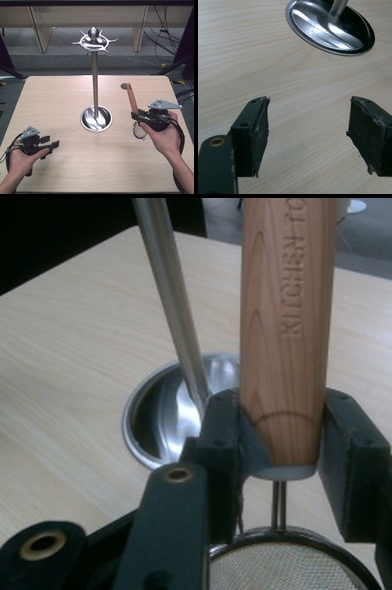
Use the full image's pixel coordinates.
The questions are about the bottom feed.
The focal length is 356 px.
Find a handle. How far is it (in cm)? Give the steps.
Pixel: (285, 321)
Edges: (241, 335), (327, 340)
Span in pixels = √((327 - 241)² + (340 - 335)²) = 86 px
True span ≈ 2.2 cm
Distance = focal length × true span / span in pixels = 356 × 2.2 / 86 = 9.1 cm
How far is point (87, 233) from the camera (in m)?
1.261
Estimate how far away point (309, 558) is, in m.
0.089
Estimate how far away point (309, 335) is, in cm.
8.9
